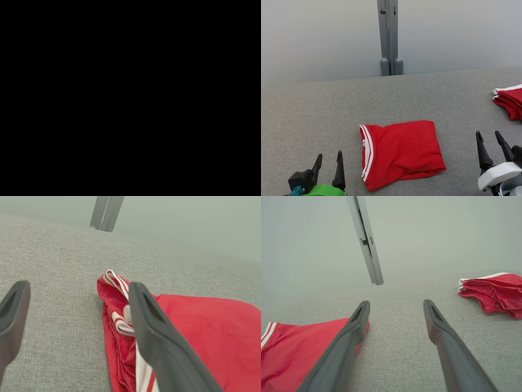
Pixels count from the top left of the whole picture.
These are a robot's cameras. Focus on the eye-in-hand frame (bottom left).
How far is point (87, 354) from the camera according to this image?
0.226m

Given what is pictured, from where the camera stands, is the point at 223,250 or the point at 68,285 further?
the point at 223,250

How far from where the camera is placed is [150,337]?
0.083 meters

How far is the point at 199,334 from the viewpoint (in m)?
0.248

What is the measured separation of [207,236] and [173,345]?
87.7 cm

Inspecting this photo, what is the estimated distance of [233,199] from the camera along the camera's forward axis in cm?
83.3

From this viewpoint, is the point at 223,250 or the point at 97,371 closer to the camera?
the point at 97,371

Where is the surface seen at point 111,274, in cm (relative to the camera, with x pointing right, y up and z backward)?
(-1.8, 2.0, -25.0)

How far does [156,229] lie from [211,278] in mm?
445

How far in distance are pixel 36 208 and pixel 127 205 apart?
0.281 metres

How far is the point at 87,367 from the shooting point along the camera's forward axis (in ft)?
0.712

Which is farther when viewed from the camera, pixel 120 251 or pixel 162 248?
pixel 162 248

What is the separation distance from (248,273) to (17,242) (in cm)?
41.4

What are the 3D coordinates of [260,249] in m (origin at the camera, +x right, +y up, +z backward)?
(0.457, 0.162, -0.991)

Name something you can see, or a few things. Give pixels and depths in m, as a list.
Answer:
- red garment [233, 359]: 0.245 m

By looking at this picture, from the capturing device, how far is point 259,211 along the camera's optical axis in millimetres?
886

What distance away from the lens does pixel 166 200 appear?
778 mm

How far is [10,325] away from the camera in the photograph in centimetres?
7.6
